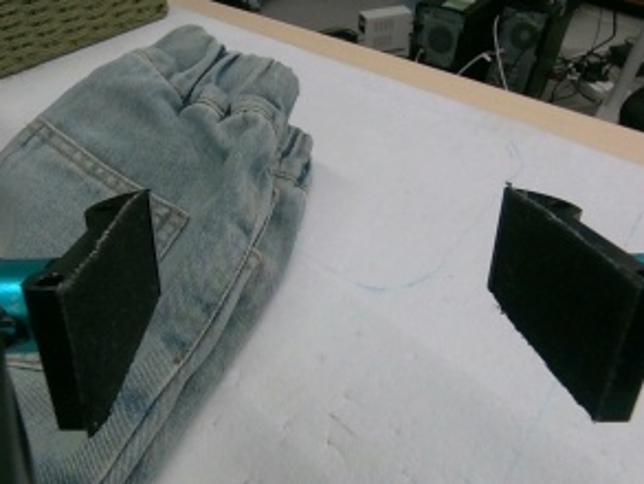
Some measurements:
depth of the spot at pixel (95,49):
45.2 cm
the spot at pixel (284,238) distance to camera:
25.2 cm
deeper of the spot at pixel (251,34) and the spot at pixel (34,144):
the spot at pixel (251,34)
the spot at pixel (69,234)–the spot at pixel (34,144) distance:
5.2 cm
